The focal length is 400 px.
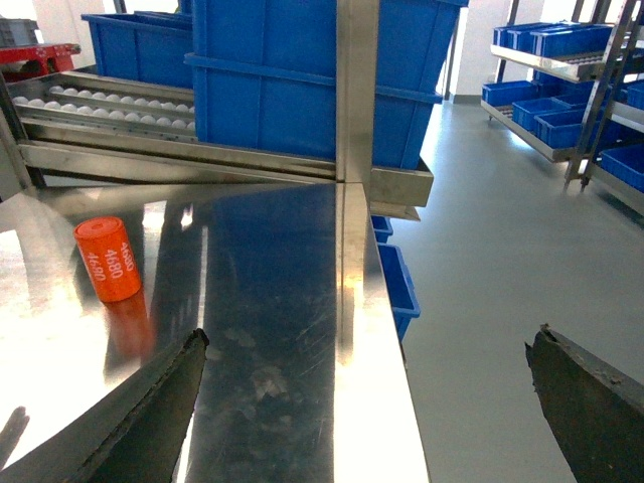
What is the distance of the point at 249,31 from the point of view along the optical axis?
710 millimetres

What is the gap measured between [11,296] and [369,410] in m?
0.42

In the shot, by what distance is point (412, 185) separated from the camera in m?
0.81

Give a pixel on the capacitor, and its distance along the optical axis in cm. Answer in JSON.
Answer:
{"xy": [109, 261], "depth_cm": 41.9}

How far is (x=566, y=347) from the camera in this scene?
0.283 ft

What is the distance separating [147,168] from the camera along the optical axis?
2.459ft

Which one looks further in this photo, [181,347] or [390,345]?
[390,345]

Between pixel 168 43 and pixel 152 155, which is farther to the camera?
pixel 168 43

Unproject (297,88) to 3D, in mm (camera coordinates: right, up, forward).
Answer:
(-60, 304, 750)

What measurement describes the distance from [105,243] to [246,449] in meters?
0.26

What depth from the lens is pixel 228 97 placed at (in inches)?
30.20

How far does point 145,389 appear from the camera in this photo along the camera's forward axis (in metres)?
0.08

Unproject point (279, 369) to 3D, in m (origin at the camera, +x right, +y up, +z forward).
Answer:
(-0.045, -0.108, 0.364)

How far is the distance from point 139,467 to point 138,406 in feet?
0.04

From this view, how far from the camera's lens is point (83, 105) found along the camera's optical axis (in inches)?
40.08

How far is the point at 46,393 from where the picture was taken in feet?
1.11

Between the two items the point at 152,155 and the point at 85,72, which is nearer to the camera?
the point at 152,155

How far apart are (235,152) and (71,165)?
0.30 metres
